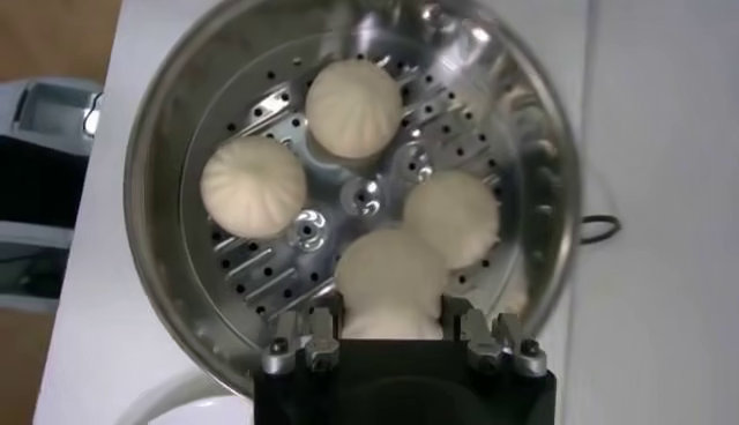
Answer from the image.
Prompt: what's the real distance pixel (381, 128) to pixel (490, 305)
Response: Around 16.9cm, point to point.

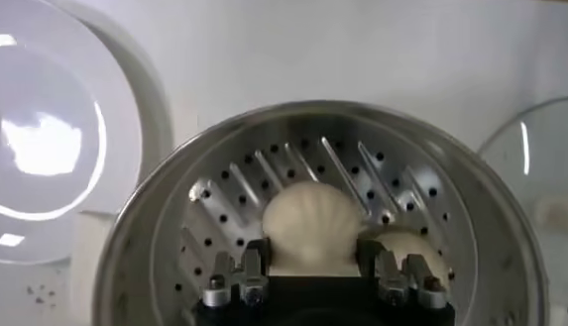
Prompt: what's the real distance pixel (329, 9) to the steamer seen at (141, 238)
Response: Around 32.5cm, point to point.

